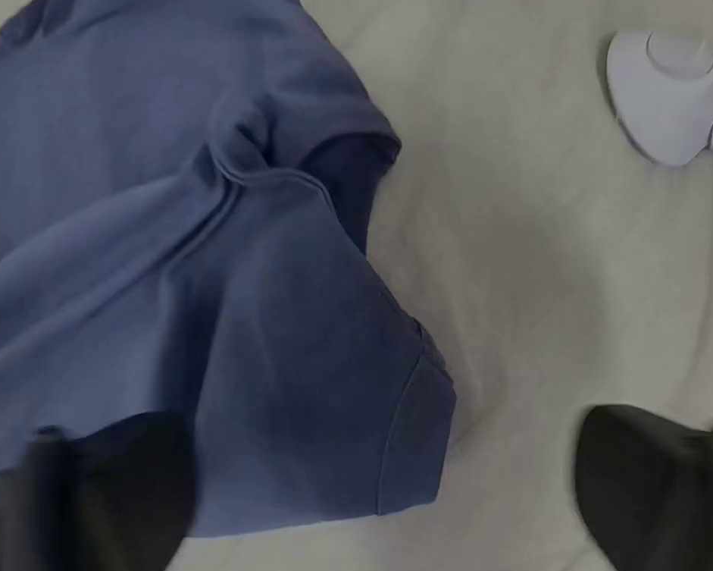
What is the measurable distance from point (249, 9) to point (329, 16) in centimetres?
3.9

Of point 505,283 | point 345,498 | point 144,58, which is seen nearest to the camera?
point 345,498

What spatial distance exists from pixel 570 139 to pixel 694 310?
8.7 centimetres

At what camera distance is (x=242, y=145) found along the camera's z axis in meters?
0.154

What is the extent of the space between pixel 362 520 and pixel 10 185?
237 mm

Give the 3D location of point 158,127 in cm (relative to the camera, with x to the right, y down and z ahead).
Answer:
(-9.1, -6.8, 17.4)

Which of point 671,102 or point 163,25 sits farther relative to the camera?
point 163,25

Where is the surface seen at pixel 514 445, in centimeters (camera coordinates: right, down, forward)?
(5.2, 5.6, 13.5)

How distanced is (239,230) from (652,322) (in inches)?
6.20

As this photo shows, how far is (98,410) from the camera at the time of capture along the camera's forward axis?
5.98 inches

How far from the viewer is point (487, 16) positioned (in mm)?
170

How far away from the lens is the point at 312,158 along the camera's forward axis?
152mm

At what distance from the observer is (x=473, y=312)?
0.147m

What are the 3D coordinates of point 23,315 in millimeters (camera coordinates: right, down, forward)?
(-149, 20, 158)

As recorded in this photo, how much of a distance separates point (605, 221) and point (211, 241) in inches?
5.91

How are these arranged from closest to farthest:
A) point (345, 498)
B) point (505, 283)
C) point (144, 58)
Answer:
point (345, 498) < point (505, 283) < point (144, 58)

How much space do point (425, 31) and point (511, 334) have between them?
5.45 inches

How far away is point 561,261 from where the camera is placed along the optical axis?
5.77 inches

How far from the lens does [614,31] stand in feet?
0.524

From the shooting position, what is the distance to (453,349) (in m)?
0.145

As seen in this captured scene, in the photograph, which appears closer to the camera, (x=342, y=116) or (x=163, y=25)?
(x=342, y=116)

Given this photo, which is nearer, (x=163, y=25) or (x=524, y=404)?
(x=524, y=404)

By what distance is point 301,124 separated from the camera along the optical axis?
0.152 meters
